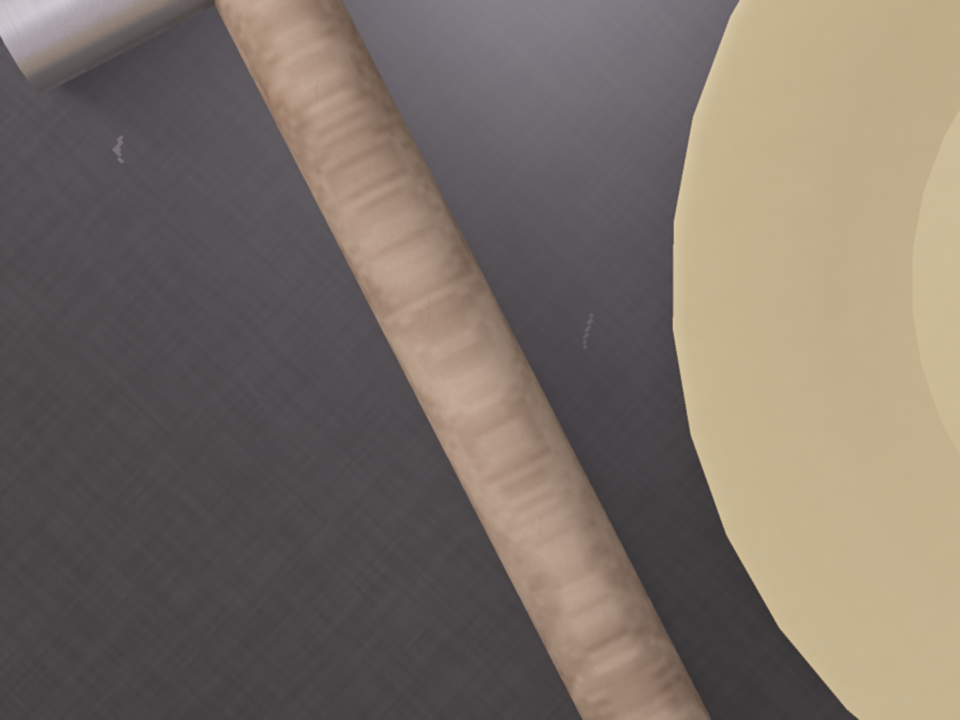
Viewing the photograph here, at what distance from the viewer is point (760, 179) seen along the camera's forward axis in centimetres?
43.0

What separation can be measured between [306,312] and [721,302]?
0.093 metres

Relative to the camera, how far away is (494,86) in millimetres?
447

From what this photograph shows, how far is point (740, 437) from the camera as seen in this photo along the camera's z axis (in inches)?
16.85

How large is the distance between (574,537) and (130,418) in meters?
0.104

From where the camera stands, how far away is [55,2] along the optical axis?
0.420m

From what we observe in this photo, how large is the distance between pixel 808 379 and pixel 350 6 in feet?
0.430

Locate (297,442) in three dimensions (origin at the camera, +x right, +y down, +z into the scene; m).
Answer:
(-0.041, 0.019, 0.448)

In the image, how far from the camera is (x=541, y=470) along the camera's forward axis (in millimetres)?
424

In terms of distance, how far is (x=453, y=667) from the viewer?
0.449 m

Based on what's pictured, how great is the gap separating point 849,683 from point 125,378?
17.2 cm

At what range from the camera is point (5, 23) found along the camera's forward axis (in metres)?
0.420

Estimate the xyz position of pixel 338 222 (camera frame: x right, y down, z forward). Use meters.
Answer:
(-0.030, -0.029, 0.427)

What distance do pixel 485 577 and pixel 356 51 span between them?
0.120m

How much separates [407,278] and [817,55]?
101 mm

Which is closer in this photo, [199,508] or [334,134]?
[334,134]

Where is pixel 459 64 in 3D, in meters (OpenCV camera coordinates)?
(-0.005, -0.066, 0.447)

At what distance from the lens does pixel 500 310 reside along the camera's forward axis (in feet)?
1.423

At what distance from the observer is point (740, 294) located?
1.409 feet
